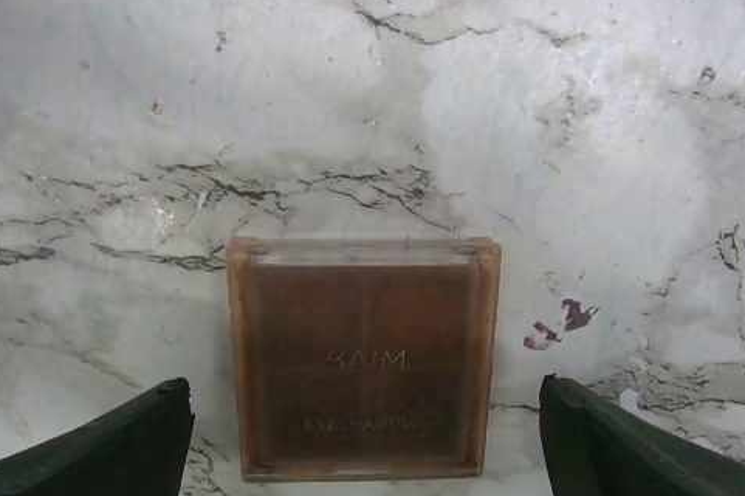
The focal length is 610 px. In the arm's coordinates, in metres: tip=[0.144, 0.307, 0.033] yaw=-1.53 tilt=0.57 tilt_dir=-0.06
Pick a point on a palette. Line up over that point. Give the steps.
Palette: at (364, 337)
Spot straight below the gripper: (367, 378)
Error right in the picture: about -0.001 m
Error up in the picture: about 0.011 m
Picture right, in the arm's axes = (cos(yaw), sin(yaw)) = (cos(-1.53), sin(-1.53)) = (0.041, -0.999)
Picture up, in the arm's axes = (-sin(yaw), cos(yaw)) = (0.999, 0.041)
Move = error right * picture right + error up * picture up = -0.001 * (0.041, -0.999) + 0.011 * (0.999, 0.041) = (0.011, 0.001) m
New position = tip + move = (0.144, 0.307) + (0.011, 0.001) = (0.155, 0.308) m
Length of the move = sqrt(0.011^2 + 0.001^2) = 0.011 m
Lined up to begin with (within 0.02 m)? 0.011 < 0.02, so yes
